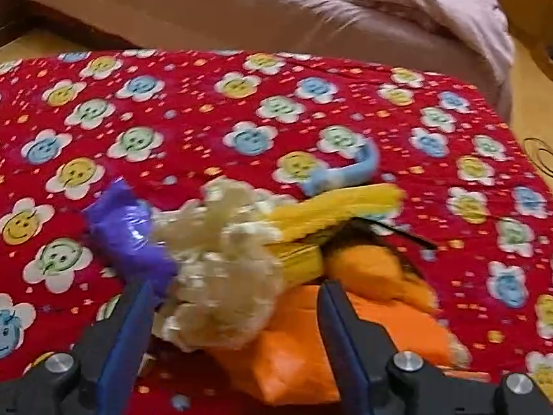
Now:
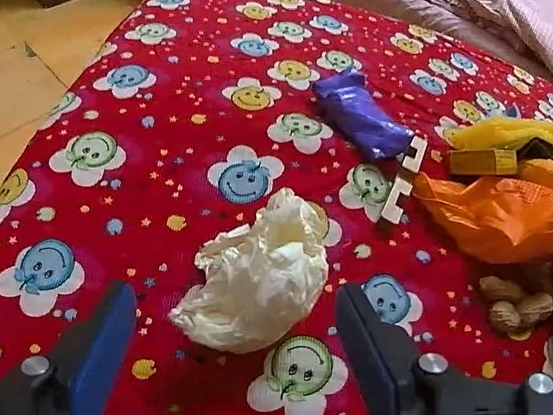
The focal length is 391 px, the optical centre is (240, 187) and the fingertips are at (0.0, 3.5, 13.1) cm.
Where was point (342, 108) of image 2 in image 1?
[94, 230]
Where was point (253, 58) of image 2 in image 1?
[37, 167]
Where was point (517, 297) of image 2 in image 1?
out of view
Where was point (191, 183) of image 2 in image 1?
out of view
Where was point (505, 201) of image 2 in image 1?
[300, 324]
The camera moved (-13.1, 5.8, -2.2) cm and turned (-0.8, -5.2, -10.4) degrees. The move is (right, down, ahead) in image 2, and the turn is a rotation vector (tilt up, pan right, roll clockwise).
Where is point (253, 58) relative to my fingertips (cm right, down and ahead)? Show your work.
In image 1: (37, 167)
Lens distortion: too large to triangulate
Depth by eye ≈ 29.7 cm
Right of the camera ≈ 1.0 cm
Down from the camera ≈ -10.2 cm
From the fingertips = (right, down, depth) - fingertips = (1.0, -10.2, 29.7) - (0.0, 3.5, 13.1) = (1.0, -13.7, 16.6) cm
Between the fingers? no
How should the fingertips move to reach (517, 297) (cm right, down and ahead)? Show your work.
In image 1: out of view, so can't triangulate
Depth by eye ≈ 16.8 cm
Right of the camera ≈ 15.2 cm
Down from the camera ≈ 6.1 cm
From the fingertips = (right, down, depth) - fingertips = (15.2, 6.1, 16.8) - (0.0, 3.5, 13.1) = (15.2, 2.6, 3.7) cm
Between the fingers? no
